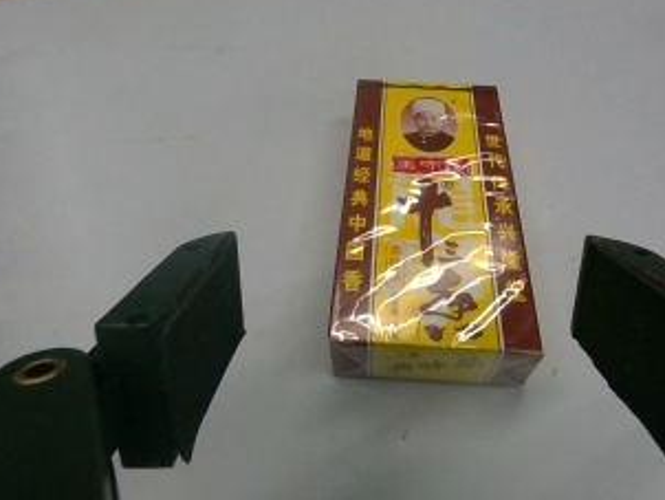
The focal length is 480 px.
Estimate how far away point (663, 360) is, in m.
0.074
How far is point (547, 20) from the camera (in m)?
0.278
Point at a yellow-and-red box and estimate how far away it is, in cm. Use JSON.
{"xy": [434, 309], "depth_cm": 13.5}
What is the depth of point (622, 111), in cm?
22.7
